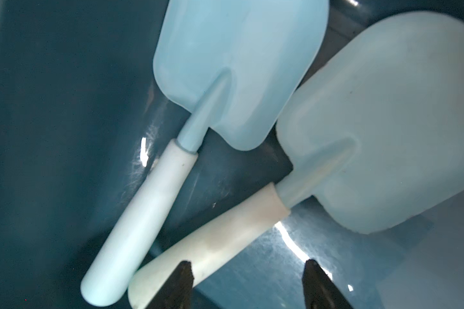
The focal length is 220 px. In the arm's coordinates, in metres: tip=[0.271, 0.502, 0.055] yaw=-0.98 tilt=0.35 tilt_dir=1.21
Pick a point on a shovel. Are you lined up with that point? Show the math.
Shovel: pixel (394, 128)
Spot straight below the gripper: (265, 228)
Gap right in the image ≈ 0.059 m
Gap up in the image ≈ 0.059 m
Image right, in the arm's axes = (cos(yaw), sin(yaw)) = (cos(-0.98), sin(-0.98)) = (0.557, -0.830)
Image up, in the arm's axes = (-sin(yaw), cos(yaw)) = (0.830, 0.557)
Move = gap right × image right + gap up × image up = 0.059 × (0.557, -0.830) + 0.059 × (0.830, 0.557) = (0.082, -0.016) m
Target = tip + move = (0.271, 0.502) + (0.082, -0.016) = (0.353, 0.486) m
Distance to move = √(0.082² + (-0.016)²) = 0.084 m
Lined up (within 0.02 m)? 0.084 ≥ 0.02, so no
